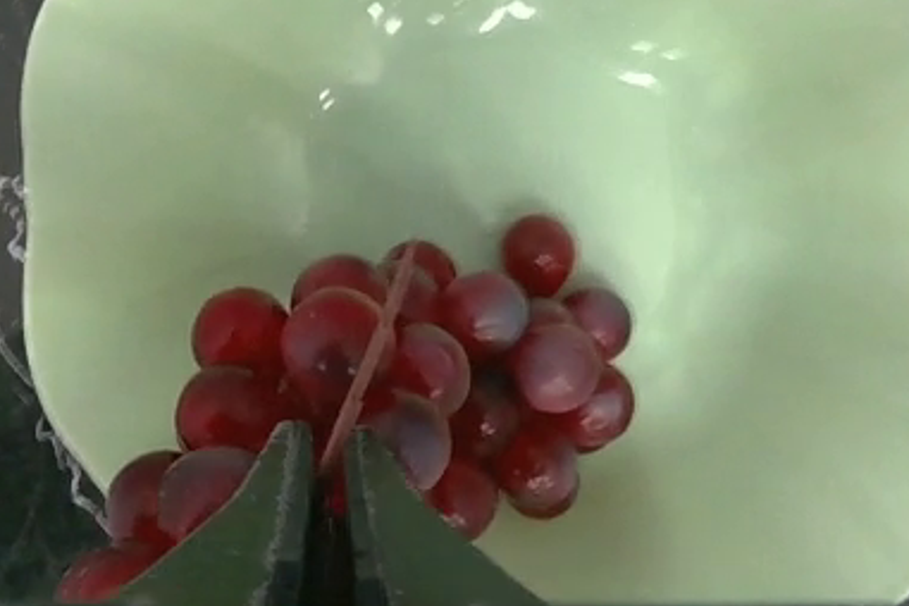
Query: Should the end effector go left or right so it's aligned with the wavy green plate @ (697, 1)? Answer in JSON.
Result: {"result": "right"}
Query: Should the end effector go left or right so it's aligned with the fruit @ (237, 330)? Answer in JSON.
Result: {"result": "left"}
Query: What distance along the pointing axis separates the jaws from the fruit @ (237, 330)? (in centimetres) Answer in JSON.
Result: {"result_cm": 4.1}
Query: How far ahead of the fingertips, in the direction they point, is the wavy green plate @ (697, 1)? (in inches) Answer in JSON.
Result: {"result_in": 4.9}
